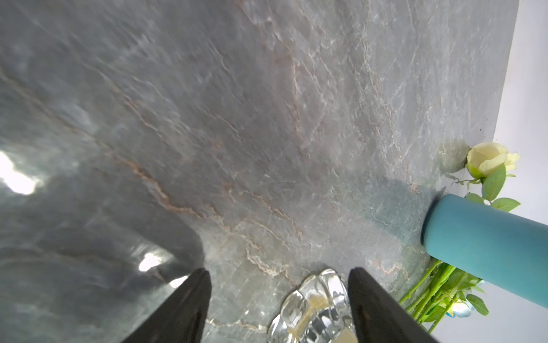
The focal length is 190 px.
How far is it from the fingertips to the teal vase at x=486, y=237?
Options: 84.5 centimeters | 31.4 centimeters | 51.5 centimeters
31.4 centimeters
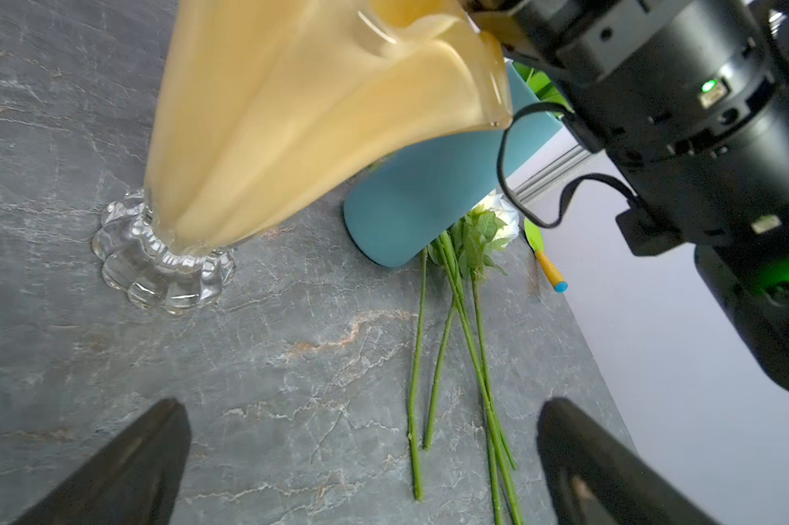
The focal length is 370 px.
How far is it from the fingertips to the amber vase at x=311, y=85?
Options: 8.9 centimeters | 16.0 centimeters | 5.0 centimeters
8.9 centimeters
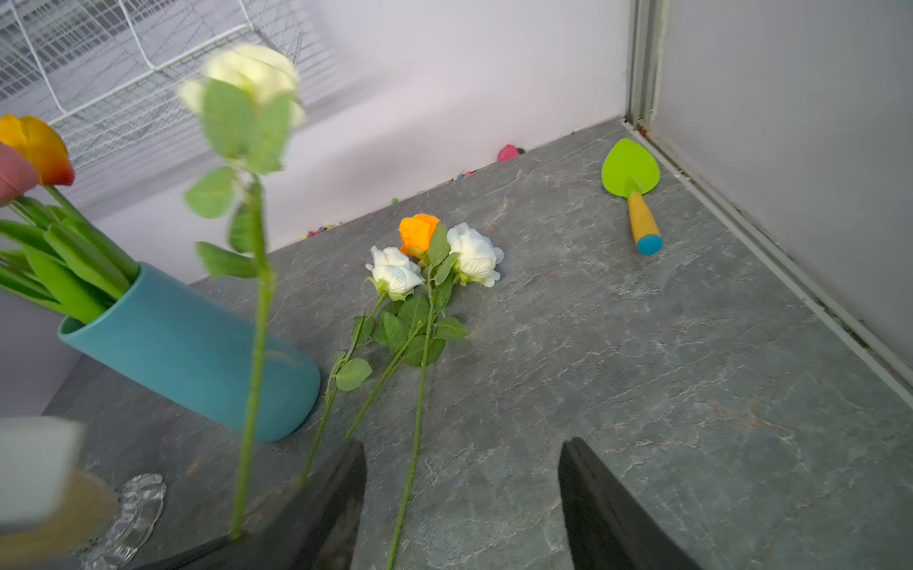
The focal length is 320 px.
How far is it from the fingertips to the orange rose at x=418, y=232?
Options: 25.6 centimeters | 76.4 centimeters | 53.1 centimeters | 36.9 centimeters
36.9 centimeters
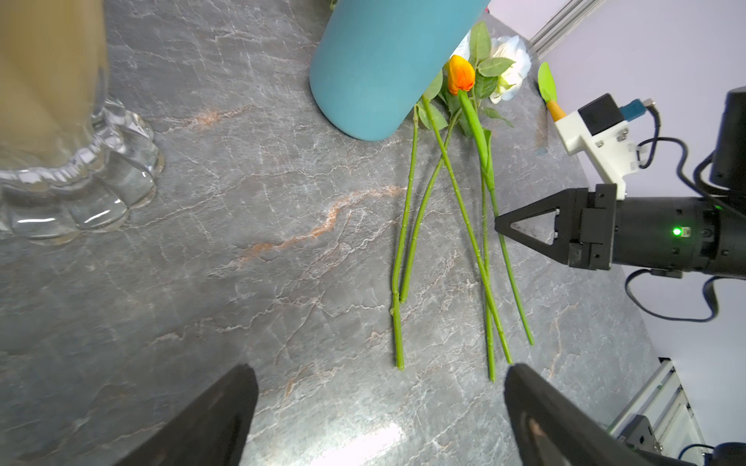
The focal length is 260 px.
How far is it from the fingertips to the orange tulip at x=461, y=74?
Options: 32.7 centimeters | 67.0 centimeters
32.7 centimeters
